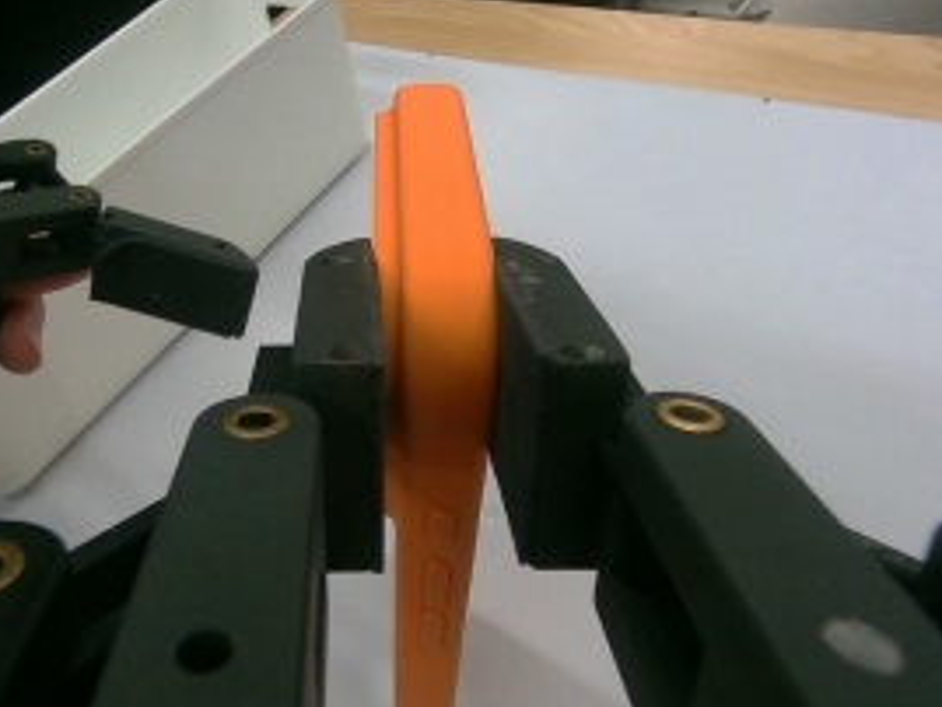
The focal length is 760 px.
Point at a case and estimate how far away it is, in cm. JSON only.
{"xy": [435, 253], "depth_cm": 9.2}
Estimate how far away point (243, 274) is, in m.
0.185
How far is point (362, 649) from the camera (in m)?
0.241
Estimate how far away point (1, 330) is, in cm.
18.4
